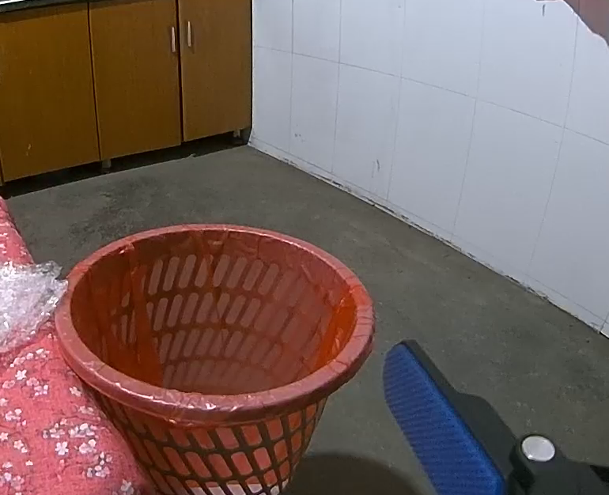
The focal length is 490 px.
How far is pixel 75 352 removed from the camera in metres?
0.326

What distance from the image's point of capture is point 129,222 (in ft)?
5.135

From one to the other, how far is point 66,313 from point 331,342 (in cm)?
24.6

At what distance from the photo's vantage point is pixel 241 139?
7.555ft

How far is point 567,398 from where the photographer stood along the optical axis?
98.3 cm

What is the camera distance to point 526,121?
1235 millimetres

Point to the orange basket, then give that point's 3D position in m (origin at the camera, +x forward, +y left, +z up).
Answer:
(217, 323), at (0.571, 0.102, -0.092)

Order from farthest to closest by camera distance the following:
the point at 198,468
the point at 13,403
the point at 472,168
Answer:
the point at 472,168, the point at 198,468, the point at 13,403

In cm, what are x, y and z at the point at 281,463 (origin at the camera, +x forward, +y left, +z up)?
(41.5, 1.3, -19.7)

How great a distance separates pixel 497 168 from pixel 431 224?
0.335m

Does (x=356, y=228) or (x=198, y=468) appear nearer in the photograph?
(x=198, y=468)

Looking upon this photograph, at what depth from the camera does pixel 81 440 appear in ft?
0.880

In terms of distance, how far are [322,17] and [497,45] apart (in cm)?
73.9

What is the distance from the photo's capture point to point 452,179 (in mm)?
1498

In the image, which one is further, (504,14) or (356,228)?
(356,228)

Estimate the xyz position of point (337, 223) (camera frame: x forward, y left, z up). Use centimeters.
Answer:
(166.2, -11.3, 8.1)

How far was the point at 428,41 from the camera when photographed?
4.565 ft

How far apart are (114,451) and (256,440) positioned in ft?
0.404
